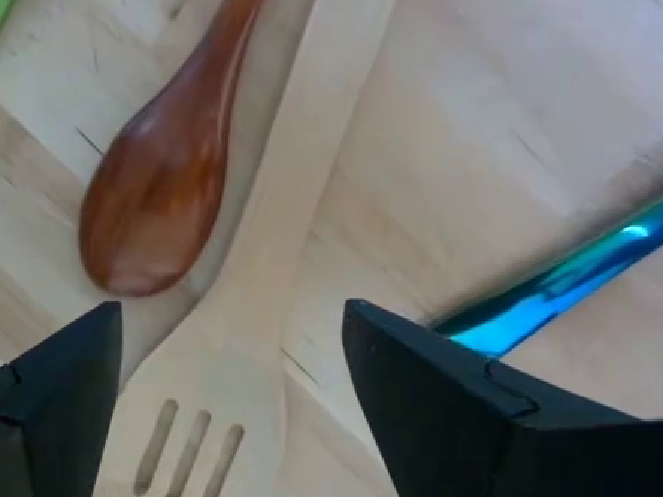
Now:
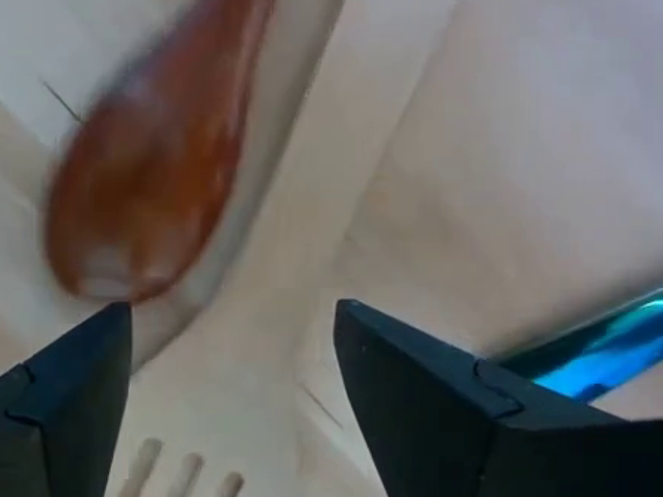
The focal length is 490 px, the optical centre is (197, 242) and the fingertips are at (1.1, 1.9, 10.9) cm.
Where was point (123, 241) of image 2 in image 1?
[140, 245]
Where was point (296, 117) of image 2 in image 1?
[267, 140]
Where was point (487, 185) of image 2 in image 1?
[416, 188]
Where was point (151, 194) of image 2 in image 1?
[160, 210]
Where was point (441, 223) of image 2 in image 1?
[383, 218]
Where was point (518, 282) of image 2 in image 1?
[449, 260]
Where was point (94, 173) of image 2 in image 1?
[117, 197]
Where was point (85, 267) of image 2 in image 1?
[112, 268]
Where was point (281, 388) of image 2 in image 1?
[268, 355]
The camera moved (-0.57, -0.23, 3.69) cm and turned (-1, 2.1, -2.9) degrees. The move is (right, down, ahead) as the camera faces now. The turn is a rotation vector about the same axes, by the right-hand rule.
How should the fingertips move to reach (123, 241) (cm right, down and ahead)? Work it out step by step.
Same point in image 1: (140, 245)
Lens distortion: small
With the camera's turn undone = (140, 245) rotated by (1, -2.1, 2.9) degrees = (122, 233)
Parallax in y = 233 - 241 = -8 px, too small to triangulate
Depth ≈ 11.4 cm
Right of the camera = (x - centre x) * depth / focal length = (123 - 197) * 11.4 / 490 = -1.7 cm
Down from the camera = (y - centre y) * depth / focal length = (241 - 242) * 11.4 / 490 = 0.0 cm
Offset = (right, down, depth) - fingertips = (-1.7, 0.0, 11.4) - (1.1, 1.9, 10.9) = (-2.8, -1.9, 0.5) cm
Between the fingers? maybe
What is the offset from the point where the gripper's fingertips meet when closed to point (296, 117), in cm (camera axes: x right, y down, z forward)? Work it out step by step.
Same point in image 1: (267, 140)
Lens distortion: small
With the camera's turn undone = (267, 140) rotated by (1, -2.1, 2.9) degrees = (254, 135)
Parallax in x = 254 - 296 = -42 px
Pixels from centre = 254 - 197 = 57 px
Depth = (focal length * move right - pixels from centre * move ahead) / parallax = (490 * (-0.57) - 57 * 3.69) / (-42) = (-279.3 - 210.33) / (-42) = -489.63 / (-42) = 11.7 cm
Right of the camera = (x - centre x) * depth / focal length = (296 - 197) * 11.7 / 490 = 2.4 cm
Down from the camera = (y - centre y) * depth / focal length = (117 - 242) * 11.7 / 490 = -3.0 cm
Offset = (right, down, depth) - fingertips = (2.4, -3.0, 11.7) - (1.1, 1.9, 10.9) = (1.3, -4.9, 0.8) cm
Between the fingers? no
